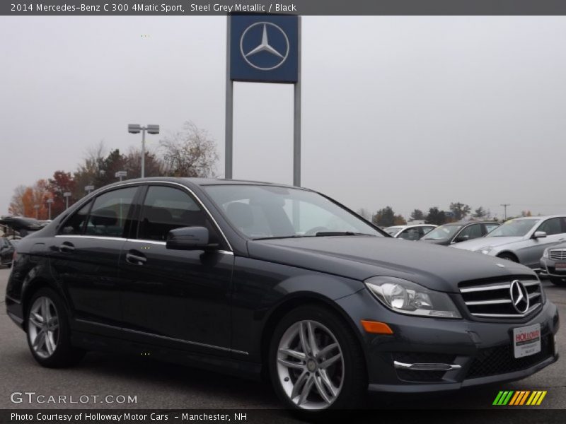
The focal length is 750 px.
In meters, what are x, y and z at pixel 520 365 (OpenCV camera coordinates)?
(1.41, 0.91, 4.42)

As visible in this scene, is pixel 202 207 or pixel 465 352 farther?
pixel 202 207

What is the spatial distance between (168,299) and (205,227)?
0.58 meters

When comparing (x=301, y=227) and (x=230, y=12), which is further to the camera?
(x=230, y=12)

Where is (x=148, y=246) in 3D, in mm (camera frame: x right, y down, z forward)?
(-1008, 262, 5578)

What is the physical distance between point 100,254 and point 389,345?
2749 millimetres

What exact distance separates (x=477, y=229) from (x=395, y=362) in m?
18.0

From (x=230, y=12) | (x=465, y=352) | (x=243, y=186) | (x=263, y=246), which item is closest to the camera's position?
(x=465, y=352)

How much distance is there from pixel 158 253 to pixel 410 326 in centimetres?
212

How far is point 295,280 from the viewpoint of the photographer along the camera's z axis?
14.9 feet

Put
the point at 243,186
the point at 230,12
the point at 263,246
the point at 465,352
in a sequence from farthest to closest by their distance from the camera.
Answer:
the point at 230,12
the point at 243,186
the point at 263,246
the point at 465,352

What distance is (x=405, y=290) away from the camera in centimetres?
426

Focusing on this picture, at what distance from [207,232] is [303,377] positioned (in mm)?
1194

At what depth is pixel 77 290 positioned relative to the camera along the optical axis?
20.0 feet

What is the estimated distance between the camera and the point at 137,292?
552cm

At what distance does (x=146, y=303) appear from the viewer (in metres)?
5.45

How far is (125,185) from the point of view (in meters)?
6.20

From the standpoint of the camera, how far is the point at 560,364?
6.29m

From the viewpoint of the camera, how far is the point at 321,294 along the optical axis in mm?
4367

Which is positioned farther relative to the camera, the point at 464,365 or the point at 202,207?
the point at 202,207

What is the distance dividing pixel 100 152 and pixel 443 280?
78.4 m

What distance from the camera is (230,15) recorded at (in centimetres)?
1870

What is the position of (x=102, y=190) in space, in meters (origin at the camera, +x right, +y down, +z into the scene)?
(-1.56, -0.19, 6.47)
